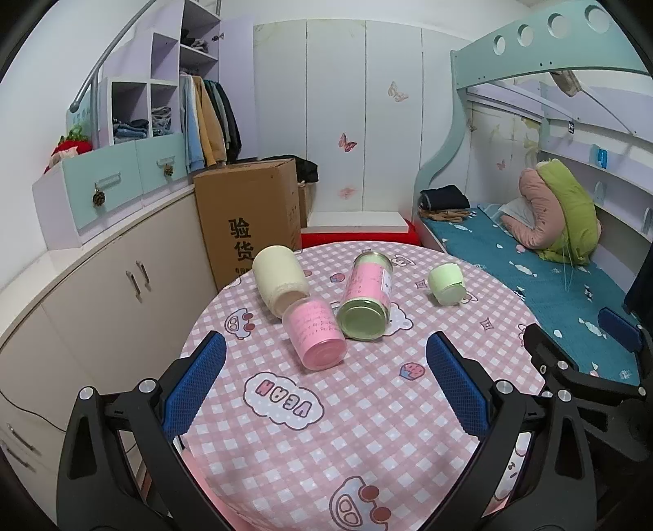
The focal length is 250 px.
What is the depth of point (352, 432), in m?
0.208
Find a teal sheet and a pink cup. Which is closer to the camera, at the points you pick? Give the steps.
Teal sheet: pixel (486, 244), depth ≈ 118.9 cm
Pink cup: pixel (311, 327), depth ≈ 27.2 cm
Compare the depths: 27.2 < 118.9
Answer: pink cup
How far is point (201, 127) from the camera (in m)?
1.026
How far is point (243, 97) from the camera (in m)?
1.320
